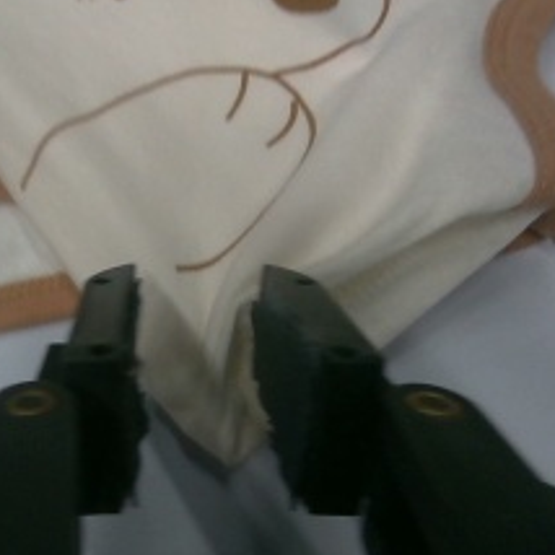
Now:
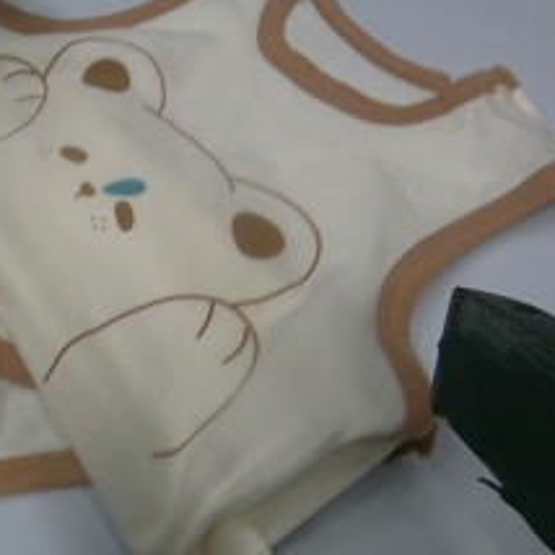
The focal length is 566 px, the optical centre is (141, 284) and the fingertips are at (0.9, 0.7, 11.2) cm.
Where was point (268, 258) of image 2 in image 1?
[319, 12]
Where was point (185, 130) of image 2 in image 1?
out of view
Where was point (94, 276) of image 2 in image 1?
[81, 53]
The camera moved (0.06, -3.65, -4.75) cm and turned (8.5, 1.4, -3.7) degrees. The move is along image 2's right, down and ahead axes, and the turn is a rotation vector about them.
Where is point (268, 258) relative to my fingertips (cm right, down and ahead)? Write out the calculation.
Same point in image 1: (319, 12)
Lens distortion: small
Without the rotation = (319, 12) rotated by (-8.5, -1.4, 3.7) degrees = (308, 121)
Parallax in y = 121 - 258 = -137 px
Pixels from centre = 121 - 284 = -163 px
Depth = (focal length * move down - pixels from centre * move ahead) / parallax = (566 * (-3.65) - (-163) * (-4.75)) / (-137) = (-2065.9 - 774.25) / (-137) = -2840.15 / (-137) = 20.7 cm
Right of the camera = (x - centre x) * depth / focal length = (268 - 141) * 20.7 / 566 = 4.6 cm
Down from the camera = (y - centre y) * depth / focal length = (258 - 284) * 20.7 / 566 = -1.0 cm
Offset = (right, down, depth) - fingertips = (4.6, -1.0, 20.7) - (0.9, 0.7, 11.2) = (3.7, -1.7, 9.5) cm
Between the fingers? no
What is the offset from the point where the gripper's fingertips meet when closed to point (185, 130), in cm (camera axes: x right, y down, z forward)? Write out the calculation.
Same point in image 1: out of view, so can't triangulate
Depth ~ 24.4 cm
Right of the camera = (x - centre x) * depth / focal length = (185 - 141) * 24.4 / 566 = 1.9 cm
Down from the camera = (y - centre y) * depth / focal length = (130 - 284) * 24.4 / 566 = -6.6 cm
Offset = (right, down, depth) - fingertips = (1.9, -6.6, 24.4) - (0.9, 0.7, 11.2) = (1.0, -7.3, 13.2) cm
Between the fingers? no
